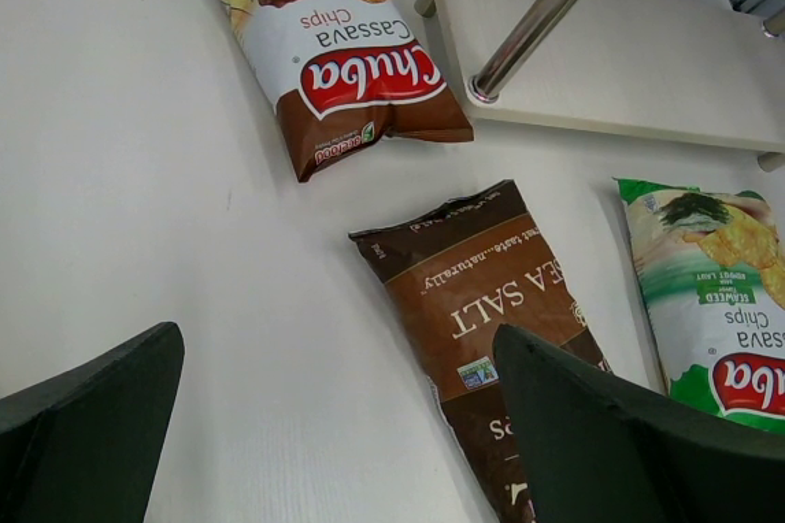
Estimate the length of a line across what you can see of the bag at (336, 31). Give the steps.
True size ≈ 13.2 cm
Endpoints: (254, 70), (394, 5)
Size in the image = √((394 − 254)² + (70 − 5)²) = 154 px
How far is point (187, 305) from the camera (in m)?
0.39
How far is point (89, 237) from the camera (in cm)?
38.0
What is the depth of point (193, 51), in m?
0.47
